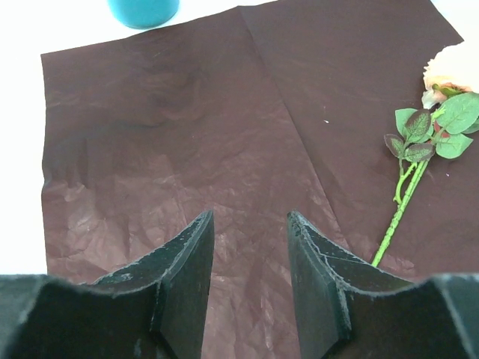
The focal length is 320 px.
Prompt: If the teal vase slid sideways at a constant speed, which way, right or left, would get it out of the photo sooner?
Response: Left.

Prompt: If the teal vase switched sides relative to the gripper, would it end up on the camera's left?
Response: No.

